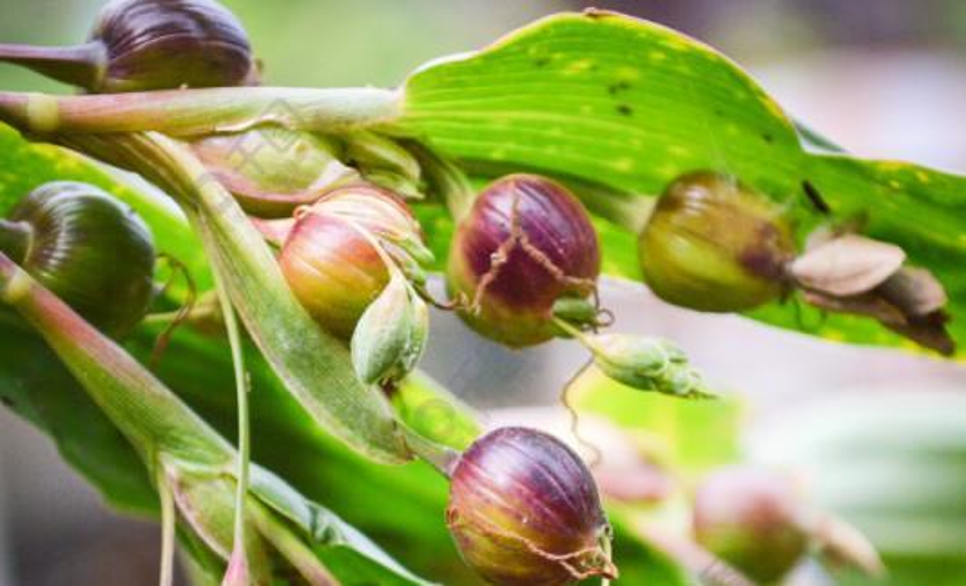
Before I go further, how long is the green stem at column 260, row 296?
24 mm
